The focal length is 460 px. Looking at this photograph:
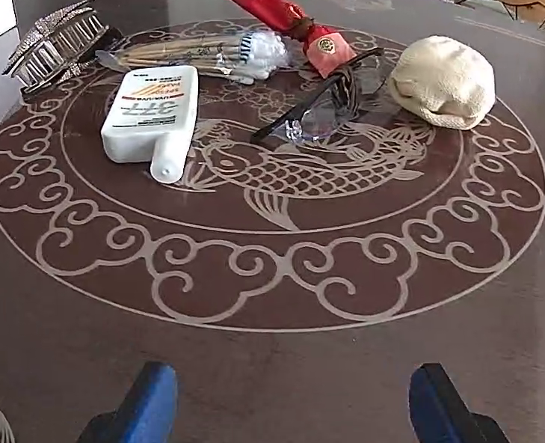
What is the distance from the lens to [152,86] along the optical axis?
26.1 centimetres

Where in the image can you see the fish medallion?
(281, 181)

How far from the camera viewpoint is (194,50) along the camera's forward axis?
29.9 centimetres

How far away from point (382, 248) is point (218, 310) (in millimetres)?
77

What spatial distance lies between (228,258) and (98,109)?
162 mm

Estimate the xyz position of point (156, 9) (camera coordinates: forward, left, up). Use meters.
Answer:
(0.446, 0.124, 0.228)

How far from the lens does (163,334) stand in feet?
0.54

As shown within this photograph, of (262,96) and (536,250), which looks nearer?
(536,250)

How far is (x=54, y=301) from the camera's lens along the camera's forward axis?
174 mm

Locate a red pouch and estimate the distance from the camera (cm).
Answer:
(281, 19), 31.9 cm

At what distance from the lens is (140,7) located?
17.80 inches

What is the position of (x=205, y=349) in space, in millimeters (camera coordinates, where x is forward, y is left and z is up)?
(160, 24, -46)

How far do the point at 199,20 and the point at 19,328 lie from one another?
34.3 centimetres

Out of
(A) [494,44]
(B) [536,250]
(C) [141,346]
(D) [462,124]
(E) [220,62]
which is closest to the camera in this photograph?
(C) [141,346]

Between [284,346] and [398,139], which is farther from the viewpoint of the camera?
[398,139]

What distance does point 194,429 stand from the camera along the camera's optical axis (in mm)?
138

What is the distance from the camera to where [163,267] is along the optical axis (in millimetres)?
188

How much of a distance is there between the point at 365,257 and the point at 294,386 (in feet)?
0.22

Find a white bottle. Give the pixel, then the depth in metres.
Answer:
[151, 108], 0.243 metres

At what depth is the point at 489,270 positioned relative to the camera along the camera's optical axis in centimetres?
18.9
